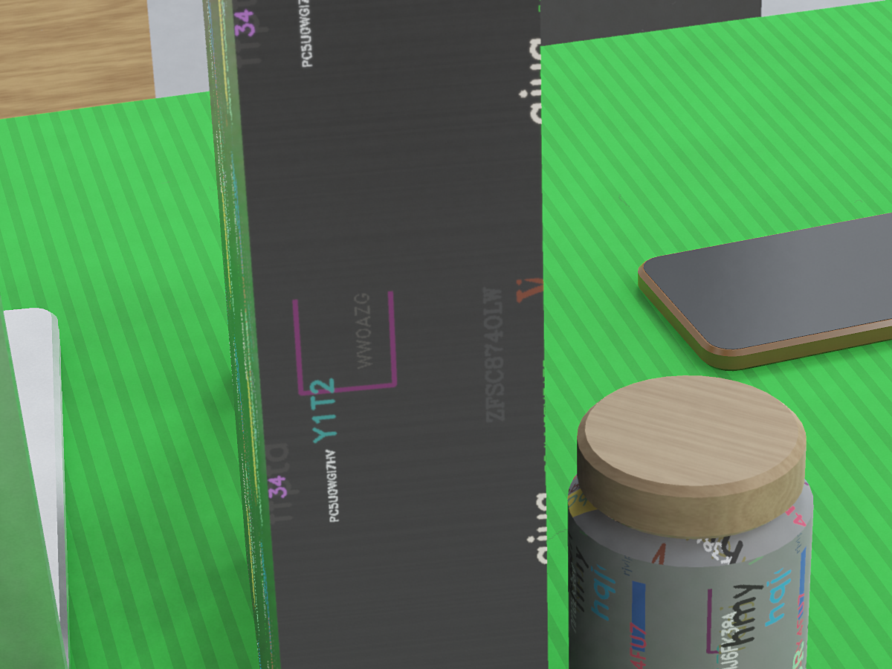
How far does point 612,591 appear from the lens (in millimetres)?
641

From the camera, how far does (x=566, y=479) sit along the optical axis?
833 millimetres

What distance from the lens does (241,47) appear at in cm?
47.3

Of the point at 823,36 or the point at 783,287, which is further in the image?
the point at 823,36

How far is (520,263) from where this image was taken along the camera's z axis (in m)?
0.502

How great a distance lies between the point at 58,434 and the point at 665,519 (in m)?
0.280

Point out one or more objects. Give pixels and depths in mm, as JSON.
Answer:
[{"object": "jar", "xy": [689, 530], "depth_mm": 626}]

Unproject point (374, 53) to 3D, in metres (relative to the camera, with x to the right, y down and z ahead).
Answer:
(-0.013, -0.050, 0.477)

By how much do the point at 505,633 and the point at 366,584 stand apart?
3.2cm

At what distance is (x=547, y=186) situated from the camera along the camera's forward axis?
3.331ft

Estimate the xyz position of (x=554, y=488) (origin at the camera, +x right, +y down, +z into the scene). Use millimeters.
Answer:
(34, 48, 828)

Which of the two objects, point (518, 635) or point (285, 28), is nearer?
point (285, 28)

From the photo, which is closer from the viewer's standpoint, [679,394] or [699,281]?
[679,394]

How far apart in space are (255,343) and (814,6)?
2548 millimetres

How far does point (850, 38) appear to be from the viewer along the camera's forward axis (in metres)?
1.132

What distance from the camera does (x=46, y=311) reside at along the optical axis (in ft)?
2.999

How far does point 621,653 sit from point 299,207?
0.200 metres

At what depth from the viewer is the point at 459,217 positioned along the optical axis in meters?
0.495
